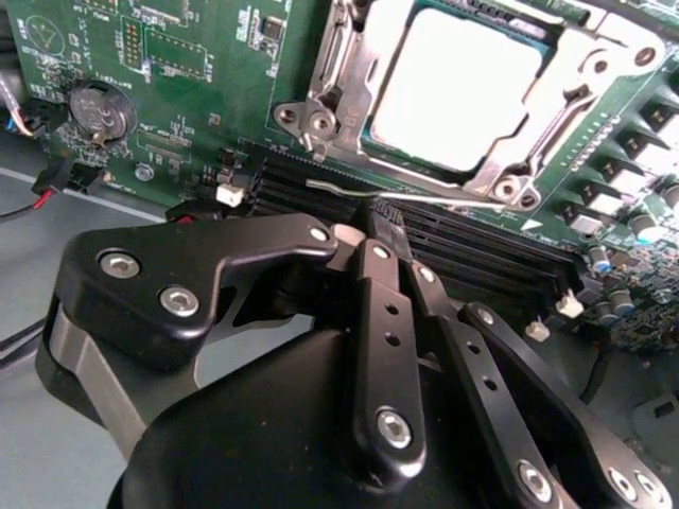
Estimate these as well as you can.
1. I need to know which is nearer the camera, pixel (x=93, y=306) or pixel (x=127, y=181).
pixel (x=93, y=306)
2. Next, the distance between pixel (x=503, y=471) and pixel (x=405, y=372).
0.9 inches
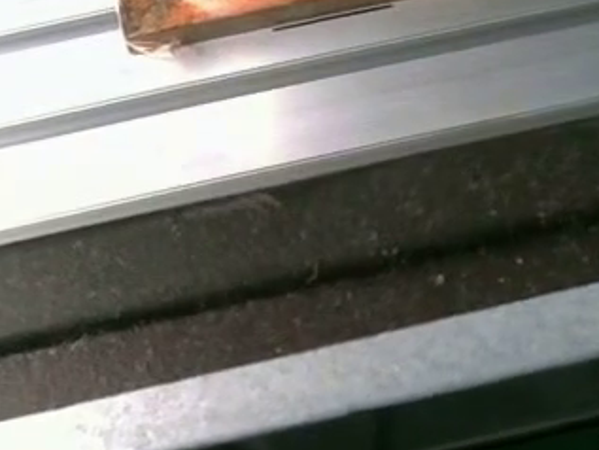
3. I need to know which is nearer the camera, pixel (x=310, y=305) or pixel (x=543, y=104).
pixel (x=310, y=305)
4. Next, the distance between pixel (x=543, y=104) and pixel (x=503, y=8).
1.6 inches
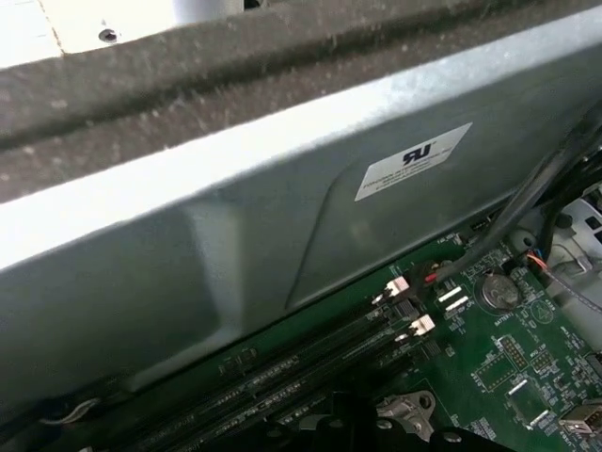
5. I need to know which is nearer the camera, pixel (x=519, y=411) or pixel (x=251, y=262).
pixel (x=251, y=262)
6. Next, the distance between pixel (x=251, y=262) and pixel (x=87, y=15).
9.6 inches
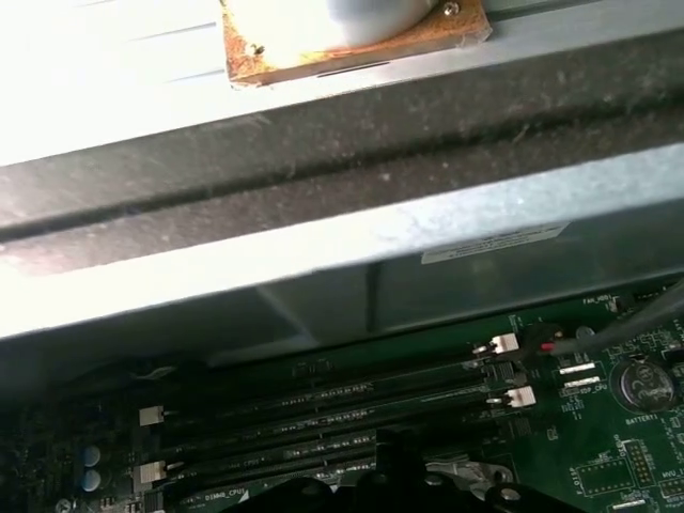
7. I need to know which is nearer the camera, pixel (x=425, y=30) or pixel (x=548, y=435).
pixel (x=548, y=435)
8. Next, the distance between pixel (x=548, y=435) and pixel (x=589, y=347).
1.6 inches
